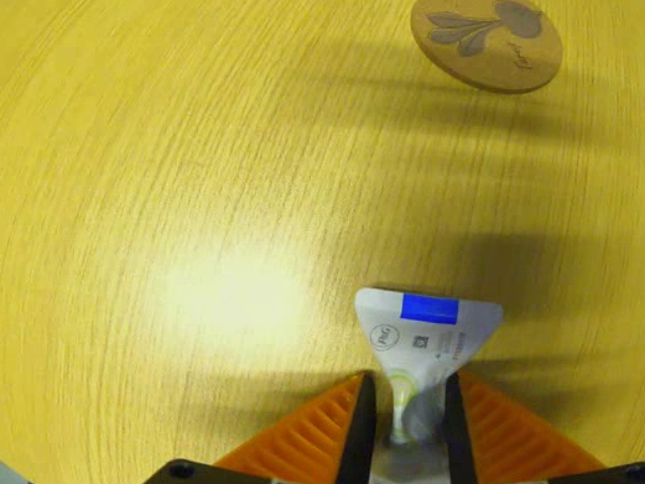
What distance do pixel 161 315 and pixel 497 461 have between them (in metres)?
0.129

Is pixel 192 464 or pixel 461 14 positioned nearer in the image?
pixel 192 464

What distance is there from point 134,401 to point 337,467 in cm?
10.3

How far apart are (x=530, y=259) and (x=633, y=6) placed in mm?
227

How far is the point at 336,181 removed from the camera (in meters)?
0.150

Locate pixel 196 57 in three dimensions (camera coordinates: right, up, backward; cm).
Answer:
(-6.2, 9.2, -15.7)

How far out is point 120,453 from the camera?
5.54 inches

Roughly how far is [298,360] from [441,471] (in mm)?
72

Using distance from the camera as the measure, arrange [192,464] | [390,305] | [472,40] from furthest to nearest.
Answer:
[472,40] → [390,305] → [192,464]

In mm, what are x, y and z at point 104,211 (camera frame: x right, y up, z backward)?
(-94, 13, -150)

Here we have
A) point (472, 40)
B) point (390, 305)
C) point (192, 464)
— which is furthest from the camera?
point (472, 40)

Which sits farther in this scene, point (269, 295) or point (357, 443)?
point (269, 295)

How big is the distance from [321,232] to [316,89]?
6.8 cm

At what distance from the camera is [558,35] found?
156mm

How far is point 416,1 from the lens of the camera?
0.159m

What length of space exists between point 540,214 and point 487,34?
0.345 ft

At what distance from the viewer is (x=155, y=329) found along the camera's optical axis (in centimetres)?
14.6

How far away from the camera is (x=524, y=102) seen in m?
0.152

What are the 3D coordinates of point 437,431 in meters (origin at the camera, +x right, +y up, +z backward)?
(0.038, -0.079, -0.125)

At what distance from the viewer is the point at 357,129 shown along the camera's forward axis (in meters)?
0.152

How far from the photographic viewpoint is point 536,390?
0.137m

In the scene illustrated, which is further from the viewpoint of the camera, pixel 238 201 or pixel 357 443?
pixel 238 201

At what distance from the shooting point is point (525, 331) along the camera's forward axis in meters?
0.140
